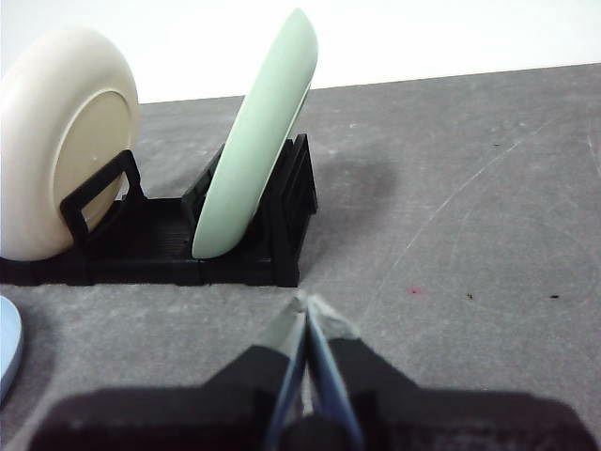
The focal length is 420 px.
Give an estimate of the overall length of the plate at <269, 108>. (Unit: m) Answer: 0.172
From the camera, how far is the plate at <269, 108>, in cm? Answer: 24.1
